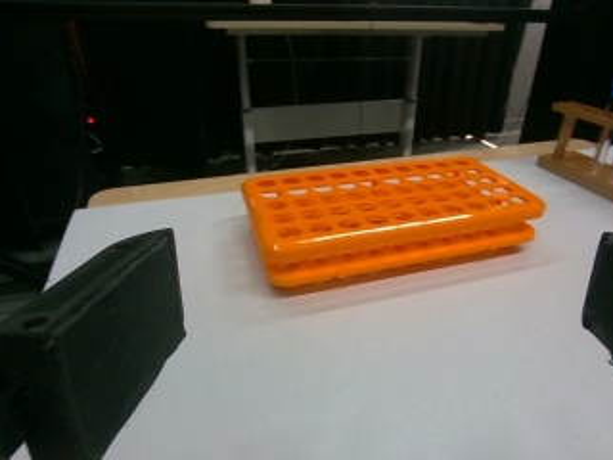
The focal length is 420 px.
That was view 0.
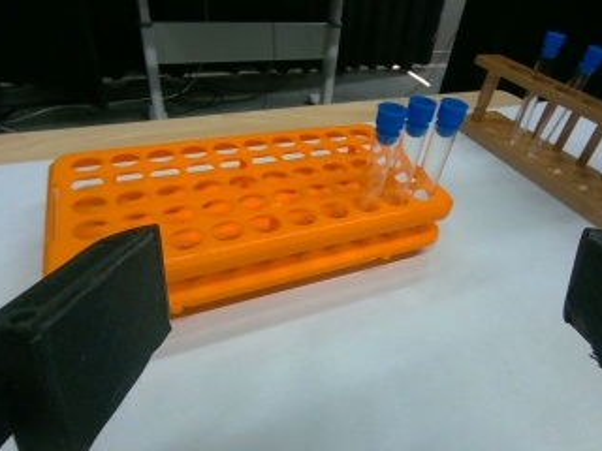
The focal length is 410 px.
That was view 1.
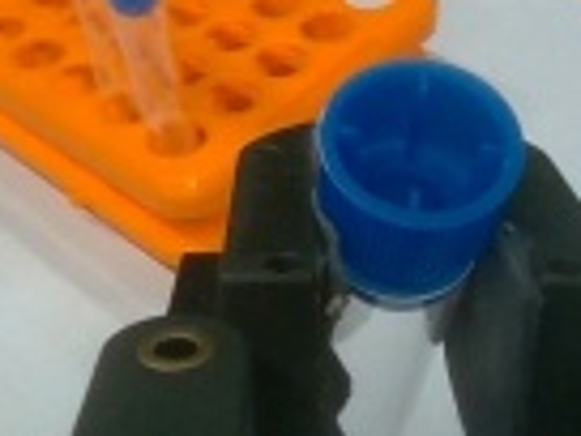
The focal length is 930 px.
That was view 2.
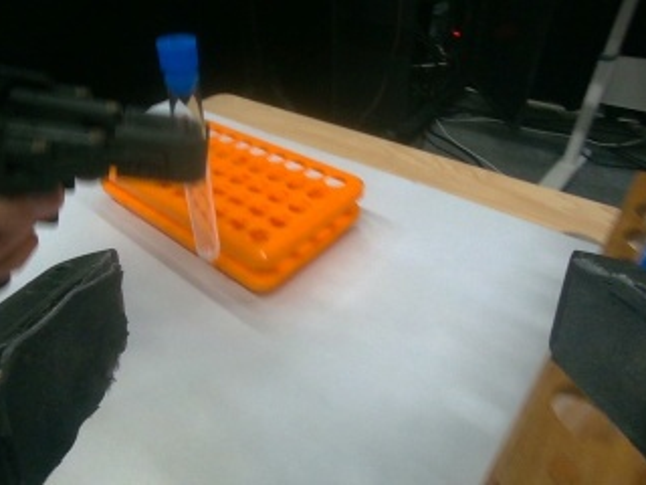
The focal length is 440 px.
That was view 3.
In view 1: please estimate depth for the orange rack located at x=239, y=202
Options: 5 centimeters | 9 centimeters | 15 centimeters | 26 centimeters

26 centimeters

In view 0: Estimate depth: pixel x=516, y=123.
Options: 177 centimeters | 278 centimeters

278 centimeters

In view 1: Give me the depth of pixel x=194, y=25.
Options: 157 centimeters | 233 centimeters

157 centimeters

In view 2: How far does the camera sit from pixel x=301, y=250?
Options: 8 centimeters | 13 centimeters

8 centimeters

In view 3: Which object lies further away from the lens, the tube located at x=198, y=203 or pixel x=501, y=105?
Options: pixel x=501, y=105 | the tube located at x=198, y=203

pixel x=501, y=105

